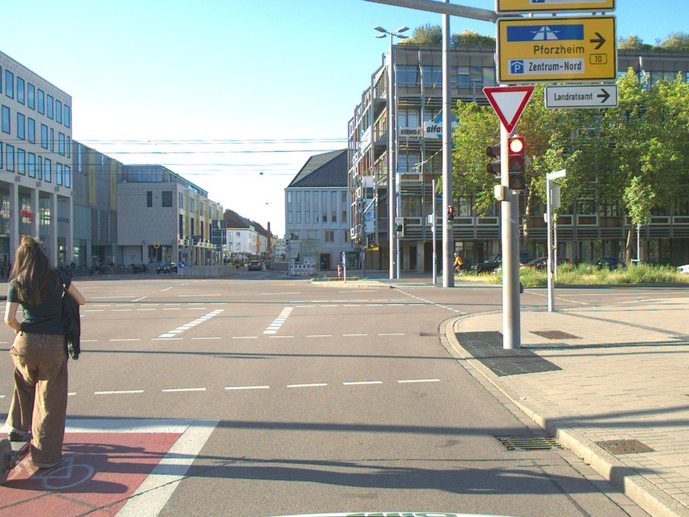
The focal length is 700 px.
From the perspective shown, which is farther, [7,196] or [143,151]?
[7,196]

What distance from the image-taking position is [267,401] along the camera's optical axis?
24.3ft

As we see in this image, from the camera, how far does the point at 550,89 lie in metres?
13.1

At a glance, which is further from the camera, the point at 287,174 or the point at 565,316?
the point at 287,174

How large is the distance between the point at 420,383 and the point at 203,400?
2580 mm

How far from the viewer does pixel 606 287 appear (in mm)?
28754

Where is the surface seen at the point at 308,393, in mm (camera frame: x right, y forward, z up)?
(-398, 7636, -1415)

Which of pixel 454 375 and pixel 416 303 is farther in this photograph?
pixel 416 303

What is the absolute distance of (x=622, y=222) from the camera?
225 ft

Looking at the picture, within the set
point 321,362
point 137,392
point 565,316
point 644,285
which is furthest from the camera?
point 644,285

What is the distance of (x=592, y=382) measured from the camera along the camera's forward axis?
8.09 meters

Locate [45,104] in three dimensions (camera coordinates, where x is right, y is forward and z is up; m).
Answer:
(-33.61, 79.28, 16.59)

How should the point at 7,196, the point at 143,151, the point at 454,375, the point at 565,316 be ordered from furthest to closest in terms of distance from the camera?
the point at 7,196, the point at 143,151, the point at 565,316, the point at 454,375

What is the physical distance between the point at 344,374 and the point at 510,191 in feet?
197

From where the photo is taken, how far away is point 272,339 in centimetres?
1248

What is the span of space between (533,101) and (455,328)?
16.2 feet

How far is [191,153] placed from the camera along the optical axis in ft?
120

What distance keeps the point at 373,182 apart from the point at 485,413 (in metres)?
60.8

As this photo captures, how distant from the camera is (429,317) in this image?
16.9 m

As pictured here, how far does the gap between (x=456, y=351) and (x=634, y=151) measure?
49.7 metres

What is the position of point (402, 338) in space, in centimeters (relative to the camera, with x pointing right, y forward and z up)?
(105, 1265, -140)

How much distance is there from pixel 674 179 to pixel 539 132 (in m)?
11.8

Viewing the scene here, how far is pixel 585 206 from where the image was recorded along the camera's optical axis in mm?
59923
